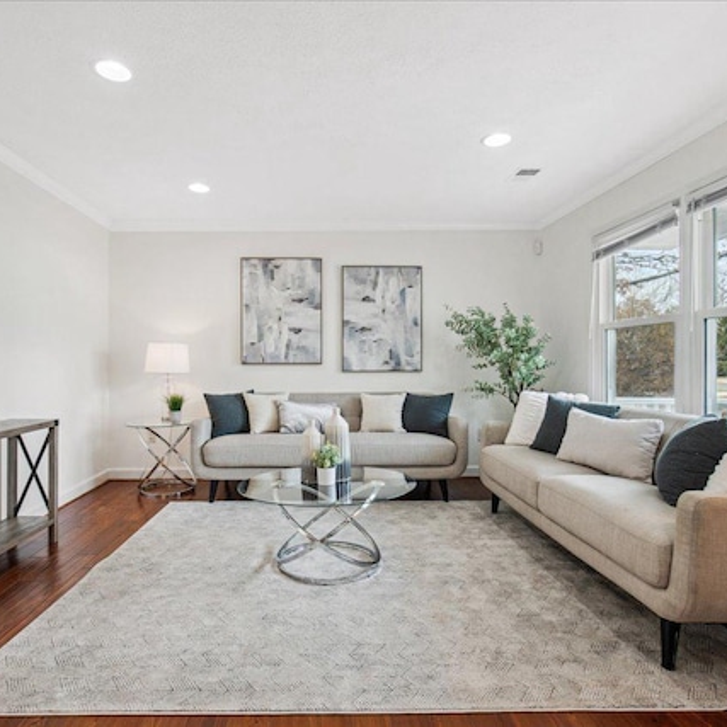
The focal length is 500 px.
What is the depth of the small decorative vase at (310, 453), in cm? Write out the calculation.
Opposite edges: (311, 422), (313, 483)
Actual size ≈ 35.8 cm
Apparent size = √((313 - 311)² + (483 - 422)²) = 61 px
Distance from the camera = focal length · actual size / apparent size = 500 · 35.8 / 61 = 293.4 cm
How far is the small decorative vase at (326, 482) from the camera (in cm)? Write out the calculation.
Opposite edges: (327, 467), (328, 501)
Actual size ≈ 19.5 cm
Apparent size = √((328 - 327)² + (501 - 467)²) = 34 px
Distance from the camera = focal length · actual size / apparent size = 500 · 19.5 / 34 = 286.8 cm
